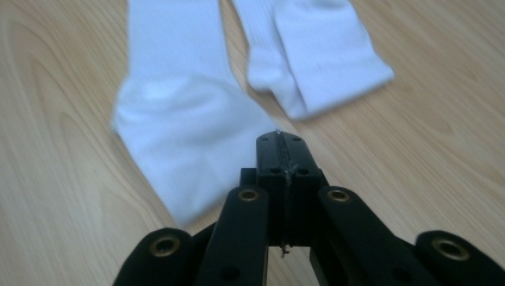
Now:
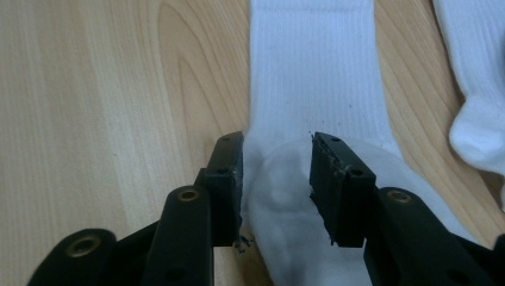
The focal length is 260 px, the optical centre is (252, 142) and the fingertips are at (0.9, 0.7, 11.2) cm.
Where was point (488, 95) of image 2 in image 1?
[266, 46]
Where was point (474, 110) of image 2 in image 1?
[257, 55]
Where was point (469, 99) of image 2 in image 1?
[254, 48]
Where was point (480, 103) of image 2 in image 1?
[261, 50]
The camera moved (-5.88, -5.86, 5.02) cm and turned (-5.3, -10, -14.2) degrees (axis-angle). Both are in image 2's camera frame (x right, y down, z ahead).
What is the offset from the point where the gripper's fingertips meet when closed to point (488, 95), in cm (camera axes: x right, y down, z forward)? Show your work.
In image 1: (266, 46)
Lens distortion: small
With the camera's turn undone = (266, 46) rotated by (5.3, 10, 14.2) degrees = (342, 27)
Parallax in x = 342 - 488 = -146 px
Pixels from centre = 342 - 252 = 90 px
Depth = (focal length * move right - pixels from centre * move ahead) / parallax = (260 * (-5.88) - 90 * 5.02) / (-146) = (-1528.8 - 451.8) / (-146) = -1980.6 / (-146) = 13.6 cm
Right of the camera ~ 12.5 cm
Down from the camera ~ -2.5 cm
Offset = (right, down, depth) - fingertips = (12.5, -2.5, 13.6) - (0.9, 0.7, 11.2) = (11.6, -3.2, 2.4) cm
Is that point where the fingertips would close? no
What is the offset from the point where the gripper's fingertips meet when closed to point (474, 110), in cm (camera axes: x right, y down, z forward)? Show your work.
In image 1: (257, 55)
Lens distortion: small
With the camera's turn undone = (257, 55) rotated by (5.3, 10, 14.2) degrees = (330, 35)
Parallax in x = 330 - 474 = -144 px
Pixels from centre = 330 - 252 = 78 px
Depth = (focal length * move right - pixels from centre * move ahead) / parallax = (260 * (-5.88) - 78 * 5.02) / (-144) = (-1528.8 - 391.56) / (-144) = -1920.36 / (-144) = 13.3 cm
Right of the camera ~ 11.5 cm
Down from the camera ~ -1.7 cm
Offset = (right, down, depth) - fingertips = (11.5, -1.7, 13.3) - (0.9, 0.7, 11.2) = (10.6, -2.4, 2.1) cm
Is that point where the fingertips would close? no
